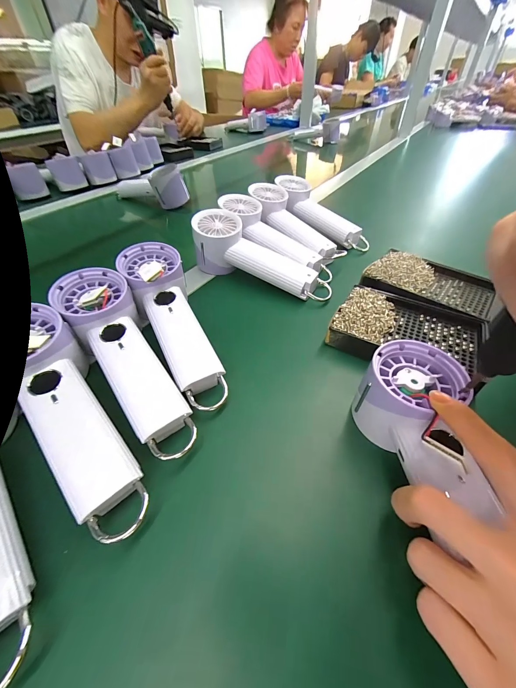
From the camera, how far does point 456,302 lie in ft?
1.020

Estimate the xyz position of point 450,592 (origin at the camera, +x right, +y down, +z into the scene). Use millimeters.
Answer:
(82, 105, 117)

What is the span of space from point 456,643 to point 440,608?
10 mm

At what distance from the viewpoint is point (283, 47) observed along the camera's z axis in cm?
154.8

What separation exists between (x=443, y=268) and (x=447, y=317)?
100 millimetres

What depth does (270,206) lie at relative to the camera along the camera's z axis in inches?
16.17

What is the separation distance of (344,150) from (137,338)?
261.5 cm

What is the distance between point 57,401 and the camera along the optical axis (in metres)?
0.193

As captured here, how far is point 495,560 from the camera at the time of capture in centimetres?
11.0

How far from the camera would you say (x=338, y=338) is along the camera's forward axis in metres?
0.271

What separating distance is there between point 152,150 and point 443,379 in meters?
0.905

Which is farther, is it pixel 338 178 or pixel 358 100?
pixel 358 100

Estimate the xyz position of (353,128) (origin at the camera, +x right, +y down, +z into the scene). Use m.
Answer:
(0.781, -1.769, 2.255)

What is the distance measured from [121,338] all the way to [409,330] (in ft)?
0.899

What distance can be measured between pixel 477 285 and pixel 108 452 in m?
0.420

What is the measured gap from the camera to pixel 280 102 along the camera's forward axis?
5.430 ft

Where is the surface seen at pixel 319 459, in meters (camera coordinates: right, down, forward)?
(0.089, 0.167, 0.396)

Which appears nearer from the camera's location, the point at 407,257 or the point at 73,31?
the point at 407,257

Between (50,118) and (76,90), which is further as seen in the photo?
(50,118)

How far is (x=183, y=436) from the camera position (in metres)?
0.218

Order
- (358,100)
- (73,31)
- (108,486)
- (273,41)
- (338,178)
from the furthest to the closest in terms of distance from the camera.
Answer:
(358,100)
(273,41)
(73,31)
(338,178)
(108,486)

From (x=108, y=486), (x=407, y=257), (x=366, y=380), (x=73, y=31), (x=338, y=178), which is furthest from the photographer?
(x=73, y=31)

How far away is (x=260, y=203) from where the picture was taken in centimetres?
40.1
